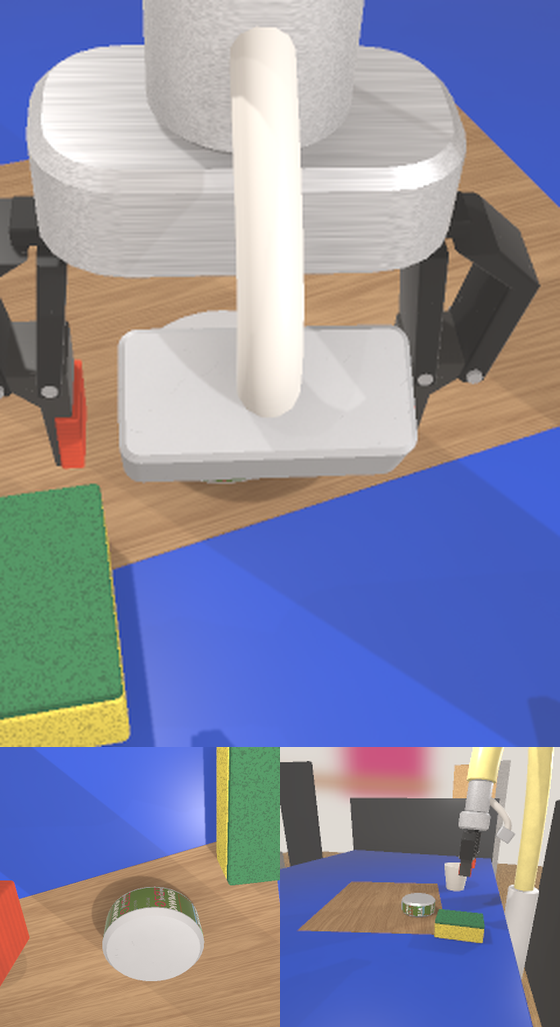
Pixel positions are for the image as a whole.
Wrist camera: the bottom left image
How much more must the gripper move forward for its fingers to be level with the sponge at pixel <274, 801>? A rough figure will do. Answer: about 0.08 m
gap between jaw tips and the can at pixel <152, 934>? A rough figure will do. Answer: about 0.13 m
In the wrist camera's image, what's the vertical gap between the sponge at pixel <274, 801> and the gripper's pointing direction? A rough figure will do. Answer: up 0.02 m
